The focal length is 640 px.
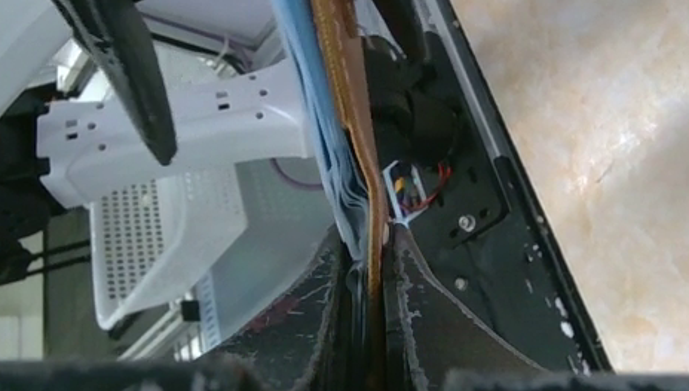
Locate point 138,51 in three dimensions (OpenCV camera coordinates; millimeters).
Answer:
(-57, -40, 179)

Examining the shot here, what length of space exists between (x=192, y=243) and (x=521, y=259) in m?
0.41

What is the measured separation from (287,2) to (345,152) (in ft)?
0.10

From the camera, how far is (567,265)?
0.46 m

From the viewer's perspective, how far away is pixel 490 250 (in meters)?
0.51

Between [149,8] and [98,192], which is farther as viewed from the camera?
[149,8]

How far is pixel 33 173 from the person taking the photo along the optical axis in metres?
0.44

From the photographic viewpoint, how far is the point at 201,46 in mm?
818

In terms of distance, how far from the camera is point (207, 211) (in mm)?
757

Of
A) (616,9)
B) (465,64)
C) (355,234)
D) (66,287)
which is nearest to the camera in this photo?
(355,234)

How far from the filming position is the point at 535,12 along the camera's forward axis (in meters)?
0.51

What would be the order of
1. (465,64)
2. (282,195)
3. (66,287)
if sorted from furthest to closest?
(66,287), (282,195), (465,64)

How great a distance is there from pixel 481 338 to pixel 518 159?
0.45 m

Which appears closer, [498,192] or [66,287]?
[498,192]

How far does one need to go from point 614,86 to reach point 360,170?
0.39 metres

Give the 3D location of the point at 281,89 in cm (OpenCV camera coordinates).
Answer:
(-4.5, -7.7, 46.4)

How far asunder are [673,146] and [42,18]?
385mm

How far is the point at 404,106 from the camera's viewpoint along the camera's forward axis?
47.8 cm

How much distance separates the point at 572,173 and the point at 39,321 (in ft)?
14.67

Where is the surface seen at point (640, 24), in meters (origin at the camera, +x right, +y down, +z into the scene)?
(0.211, -0.121, 0.434)

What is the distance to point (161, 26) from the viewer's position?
2.569 feet

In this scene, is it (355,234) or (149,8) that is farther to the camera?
(149,8)

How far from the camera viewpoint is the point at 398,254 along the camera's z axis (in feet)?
0.39
